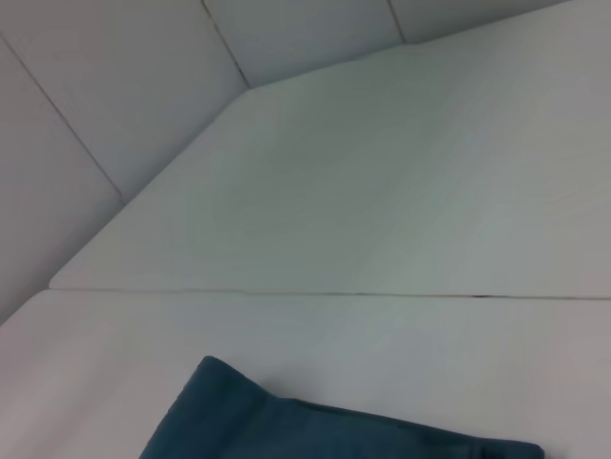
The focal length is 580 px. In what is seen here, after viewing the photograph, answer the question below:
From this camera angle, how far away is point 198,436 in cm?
42.9

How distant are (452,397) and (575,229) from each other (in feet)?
0.56

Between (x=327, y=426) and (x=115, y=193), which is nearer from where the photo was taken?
(x=327, y=426)

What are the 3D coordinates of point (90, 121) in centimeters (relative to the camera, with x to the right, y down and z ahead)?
(-38.2, -18.9, 100.9)

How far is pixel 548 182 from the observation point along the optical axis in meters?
0.52

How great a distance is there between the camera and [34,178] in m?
0.94

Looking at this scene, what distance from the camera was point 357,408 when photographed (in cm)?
41.3

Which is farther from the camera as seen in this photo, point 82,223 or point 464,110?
point 82,223

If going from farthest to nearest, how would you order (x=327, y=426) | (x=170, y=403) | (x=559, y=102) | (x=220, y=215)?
(x=220, y=215) > (x=559, y=102) > (x=170, y=403) > (x=327, y=426)

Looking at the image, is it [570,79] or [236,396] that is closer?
[236,396]

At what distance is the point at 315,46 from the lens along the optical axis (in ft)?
3.59

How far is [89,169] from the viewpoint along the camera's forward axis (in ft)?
3.31

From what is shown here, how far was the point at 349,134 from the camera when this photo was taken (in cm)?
80.4

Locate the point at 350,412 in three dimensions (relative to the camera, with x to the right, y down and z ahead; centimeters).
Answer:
(2.8, 12.9, 41.2)

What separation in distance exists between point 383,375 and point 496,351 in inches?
3.27

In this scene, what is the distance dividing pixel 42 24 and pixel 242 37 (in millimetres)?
381

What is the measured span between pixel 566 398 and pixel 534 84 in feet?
1.42

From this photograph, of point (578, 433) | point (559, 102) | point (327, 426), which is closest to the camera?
point (578, 433)

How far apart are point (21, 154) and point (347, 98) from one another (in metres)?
0.52

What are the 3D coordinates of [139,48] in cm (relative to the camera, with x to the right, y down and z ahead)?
(-31.5, -33.7, 107.5)

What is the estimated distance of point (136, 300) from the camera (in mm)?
718

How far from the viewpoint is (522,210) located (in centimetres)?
50.1

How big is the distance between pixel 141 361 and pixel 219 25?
31.77 inches
